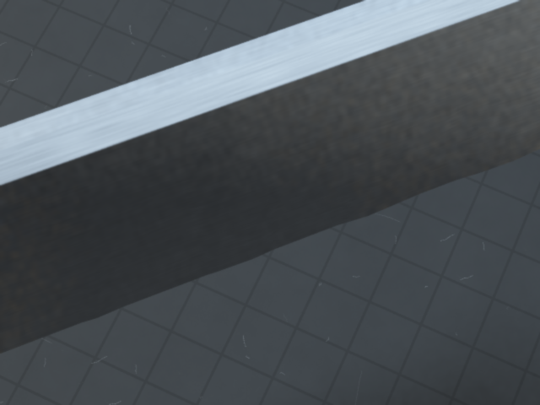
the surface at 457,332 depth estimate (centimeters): 67.1
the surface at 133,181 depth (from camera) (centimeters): 35.6
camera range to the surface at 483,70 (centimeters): 38.4
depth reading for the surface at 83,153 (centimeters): 32.7
